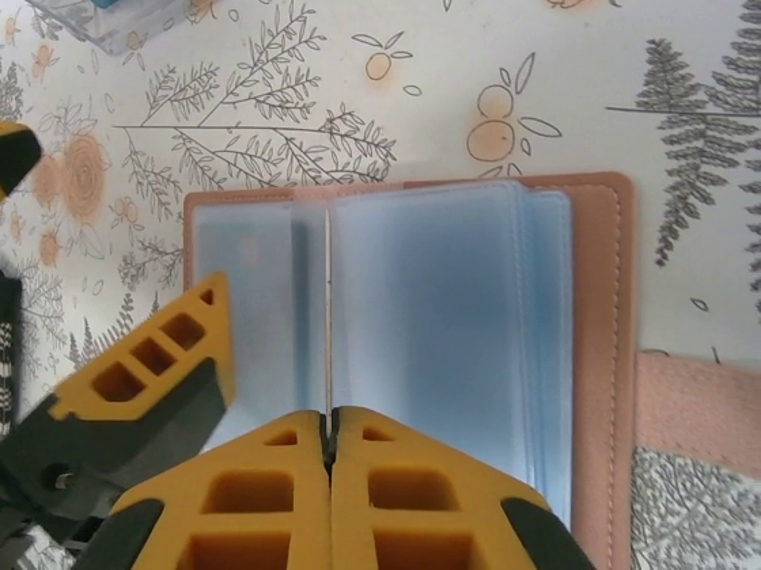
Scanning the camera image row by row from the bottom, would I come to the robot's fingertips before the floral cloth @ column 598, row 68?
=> Yes.
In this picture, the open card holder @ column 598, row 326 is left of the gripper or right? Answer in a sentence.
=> To line up with the open card holder @ column 598, row 326, the gripper must shift right.
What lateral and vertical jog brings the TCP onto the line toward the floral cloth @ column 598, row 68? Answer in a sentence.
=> The alignment correction needed for the floral cloth @ column 598, row 68 in the gripper's own frame is 6.2 centimeters right and 5.4 centimeters up.
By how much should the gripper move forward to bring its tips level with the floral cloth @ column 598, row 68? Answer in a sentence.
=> Along where the gripper points, the separation between its tips and the floral cloth @ column 598, row 68 is 6.0 centimeters.
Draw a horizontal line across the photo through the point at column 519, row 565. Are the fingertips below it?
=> No.
